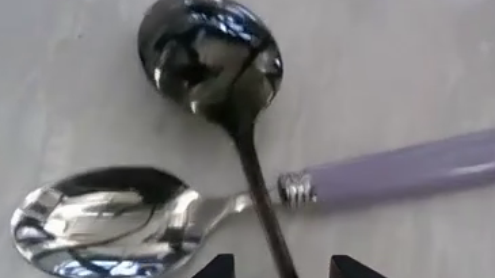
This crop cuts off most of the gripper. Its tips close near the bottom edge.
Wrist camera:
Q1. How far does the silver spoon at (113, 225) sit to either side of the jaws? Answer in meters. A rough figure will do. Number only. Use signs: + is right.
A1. -0.04

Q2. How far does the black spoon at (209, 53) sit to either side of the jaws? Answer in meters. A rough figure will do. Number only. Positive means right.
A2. -0.02

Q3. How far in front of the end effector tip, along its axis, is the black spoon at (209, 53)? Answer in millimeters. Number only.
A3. 49

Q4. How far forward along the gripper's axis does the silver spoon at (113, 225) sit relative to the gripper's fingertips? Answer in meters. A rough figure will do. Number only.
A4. 0.01

